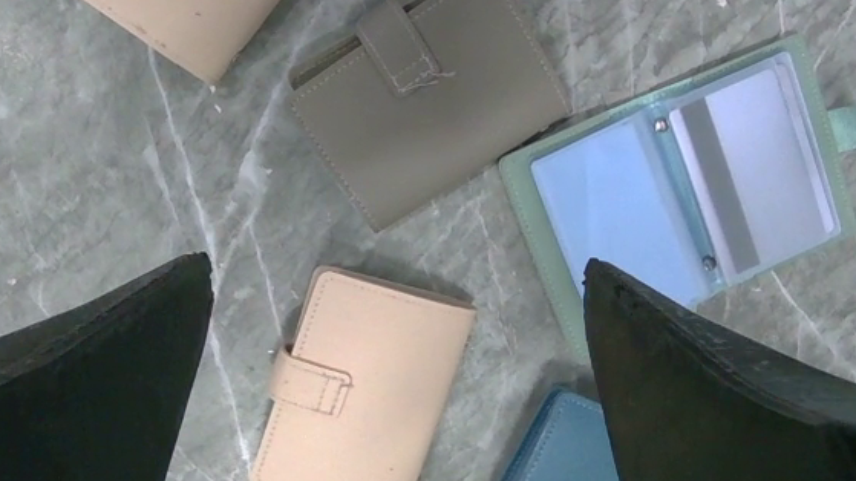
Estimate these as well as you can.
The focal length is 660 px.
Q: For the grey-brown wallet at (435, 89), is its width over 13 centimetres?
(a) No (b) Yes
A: a
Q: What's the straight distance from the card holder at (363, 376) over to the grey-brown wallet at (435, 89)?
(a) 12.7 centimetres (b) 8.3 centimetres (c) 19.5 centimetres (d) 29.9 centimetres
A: a
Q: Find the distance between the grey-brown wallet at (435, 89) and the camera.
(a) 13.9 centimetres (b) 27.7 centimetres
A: b
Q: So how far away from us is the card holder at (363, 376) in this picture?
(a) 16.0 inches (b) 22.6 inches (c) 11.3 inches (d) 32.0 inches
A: c
